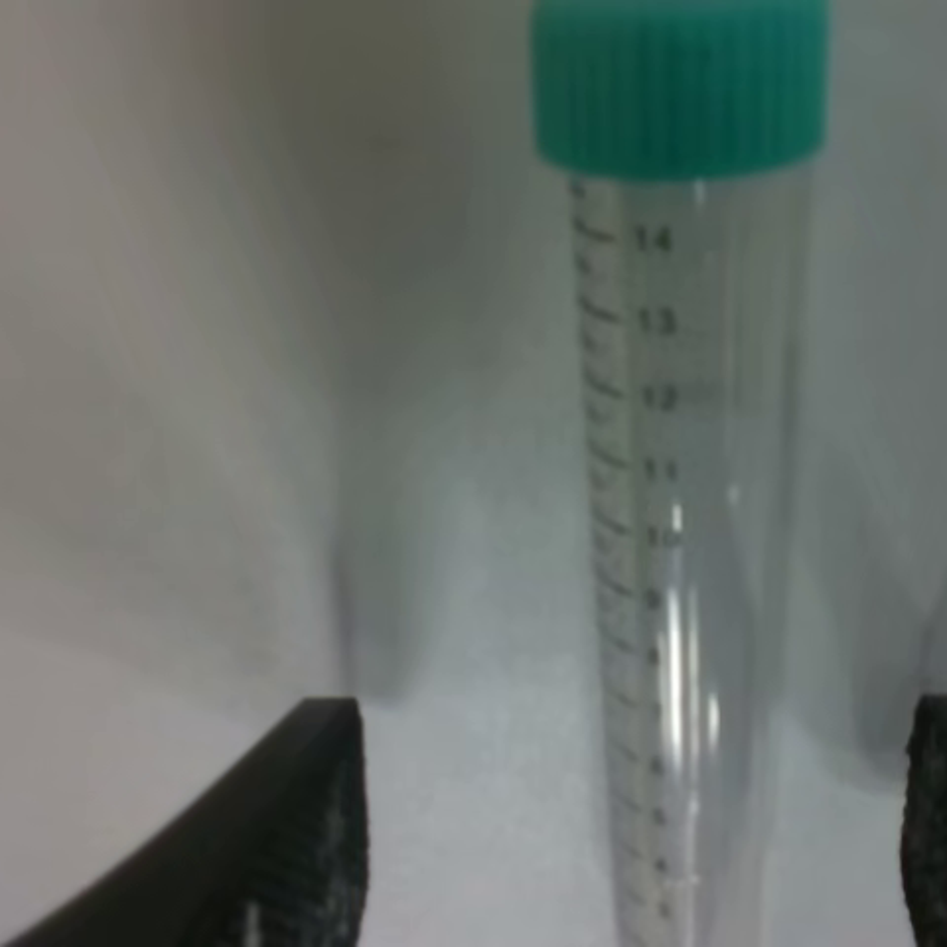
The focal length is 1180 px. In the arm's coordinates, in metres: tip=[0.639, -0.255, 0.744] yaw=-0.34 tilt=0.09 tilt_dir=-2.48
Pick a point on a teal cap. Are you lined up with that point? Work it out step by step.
Teal cap: at (655, 89)
Spot straight below the gripper: (634, 770)
Offset right in the picture ≈ 0.001 m
Offset up in the picture ≈ 0.067 m
Picture right, in the arm's axes = (cos(yaw), sin(yaw)) = (cos(-0.34), sin(-0.34)) = (0.943, -0.333)
Picture up, in the arm's axes = (-sin(yaw), cos(yaw)) = (0.333, 0.943)
Move = offset right · picture right + offset up · picture up = 0.001 · (0.943, -0.333) + 0.067 · (0.333, 0.943) = (0.023, 0.063) m
New position = tip + move = (0.639, -0.255) + (0.023, 0.063) = (0.662, -0.192) m
Distance to move = √(0.023² + 0.063²) = 0.067 m
Lined up (within 0.02 m)? 0.067 ≥ 0.02, so no
